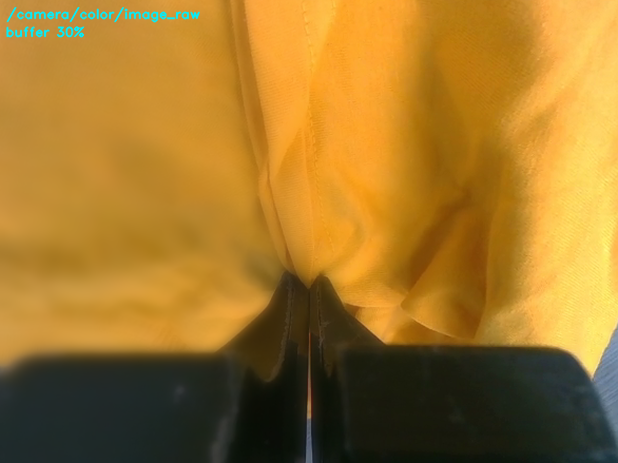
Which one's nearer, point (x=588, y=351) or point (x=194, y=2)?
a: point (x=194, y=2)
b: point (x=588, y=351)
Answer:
a
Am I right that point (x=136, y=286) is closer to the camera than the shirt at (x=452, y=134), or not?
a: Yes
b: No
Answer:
b
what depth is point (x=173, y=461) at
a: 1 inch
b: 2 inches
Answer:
a
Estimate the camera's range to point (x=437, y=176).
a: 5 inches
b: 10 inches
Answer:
a
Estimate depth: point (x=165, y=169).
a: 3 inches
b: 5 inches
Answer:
b
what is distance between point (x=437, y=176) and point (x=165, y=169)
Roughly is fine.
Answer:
3 inches
